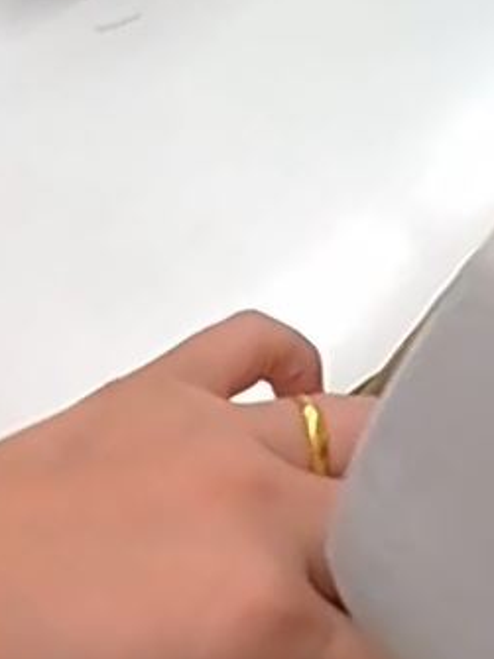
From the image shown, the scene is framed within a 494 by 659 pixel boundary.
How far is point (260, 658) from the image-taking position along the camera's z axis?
214mm

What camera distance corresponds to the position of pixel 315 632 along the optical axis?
21.6 cm

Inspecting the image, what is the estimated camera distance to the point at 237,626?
213 millimetres

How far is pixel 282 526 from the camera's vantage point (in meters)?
0.216
